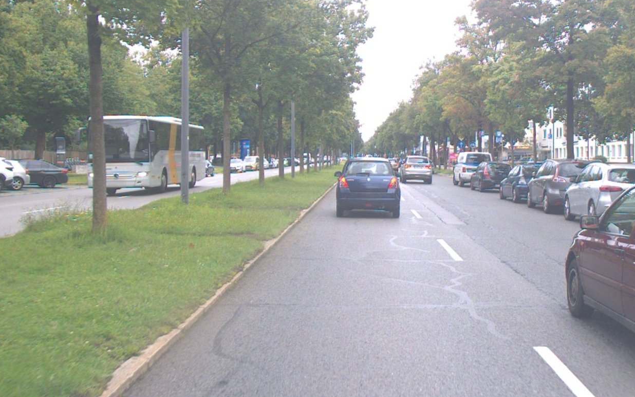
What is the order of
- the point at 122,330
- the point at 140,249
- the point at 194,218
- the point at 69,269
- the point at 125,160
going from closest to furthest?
the point at 122,330
the point at 69,269
the point at 140,249
the point at 194,218
the point at 125,160

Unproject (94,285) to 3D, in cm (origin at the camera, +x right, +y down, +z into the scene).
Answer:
(-231, 85, 889)

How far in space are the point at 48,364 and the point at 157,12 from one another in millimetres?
6465

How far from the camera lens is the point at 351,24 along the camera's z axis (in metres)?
39.8

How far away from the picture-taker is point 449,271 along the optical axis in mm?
11261

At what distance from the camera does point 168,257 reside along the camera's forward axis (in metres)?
10.8

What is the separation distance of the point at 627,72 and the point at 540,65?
8.53 m

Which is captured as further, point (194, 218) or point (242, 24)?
point (242, 24)

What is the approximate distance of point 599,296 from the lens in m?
7.48

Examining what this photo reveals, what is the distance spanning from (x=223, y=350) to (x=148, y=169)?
2910 cm

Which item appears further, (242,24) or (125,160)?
(125,160)

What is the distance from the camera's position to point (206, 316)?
26.3 feet

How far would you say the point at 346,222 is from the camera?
1971cm

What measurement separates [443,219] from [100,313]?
1449 cm

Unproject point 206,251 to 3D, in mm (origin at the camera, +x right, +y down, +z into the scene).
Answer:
(-1504, 677, 11519)

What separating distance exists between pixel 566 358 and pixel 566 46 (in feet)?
86.0

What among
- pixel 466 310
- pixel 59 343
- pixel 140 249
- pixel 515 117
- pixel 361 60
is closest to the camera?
pixel 59 343

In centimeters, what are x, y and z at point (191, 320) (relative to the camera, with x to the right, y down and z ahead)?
(-111, 103, 754)

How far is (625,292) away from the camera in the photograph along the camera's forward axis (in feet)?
21.4

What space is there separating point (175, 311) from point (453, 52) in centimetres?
4677

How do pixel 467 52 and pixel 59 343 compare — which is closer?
pixel 59 343

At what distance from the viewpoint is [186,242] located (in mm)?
12228

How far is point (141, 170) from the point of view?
35028 mm
